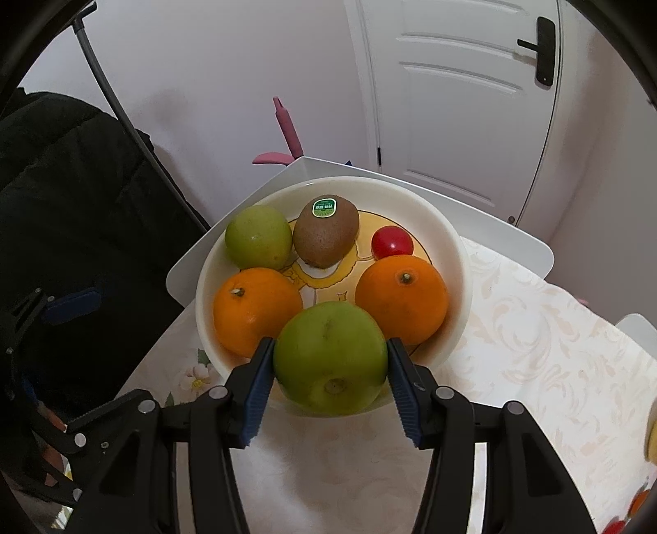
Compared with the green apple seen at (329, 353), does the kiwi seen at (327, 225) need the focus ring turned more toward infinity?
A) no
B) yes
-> B
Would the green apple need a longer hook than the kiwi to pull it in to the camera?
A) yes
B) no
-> B
